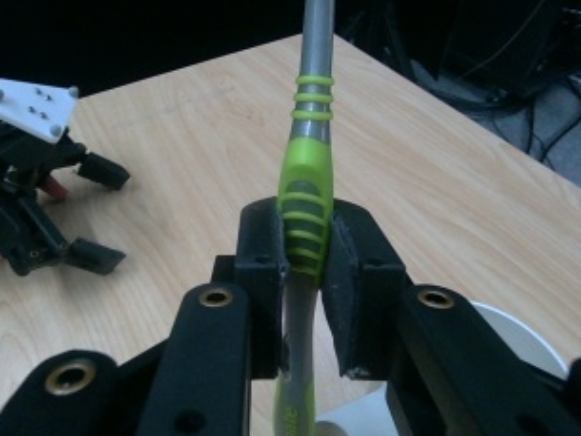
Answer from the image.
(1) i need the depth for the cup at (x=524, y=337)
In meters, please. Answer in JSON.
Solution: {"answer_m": 0.188}
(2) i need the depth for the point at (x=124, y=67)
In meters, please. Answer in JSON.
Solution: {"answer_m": 0.691}
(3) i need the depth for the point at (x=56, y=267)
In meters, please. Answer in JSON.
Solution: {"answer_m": 0.313}
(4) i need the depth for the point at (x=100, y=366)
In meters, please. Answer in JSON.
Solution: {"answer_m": 0.059}
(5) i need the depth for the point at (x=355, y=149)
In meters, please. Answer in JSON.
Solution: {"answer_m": 0.422}
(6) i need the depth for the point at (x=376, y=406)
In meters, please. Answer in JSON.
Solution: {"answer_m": 0.160}
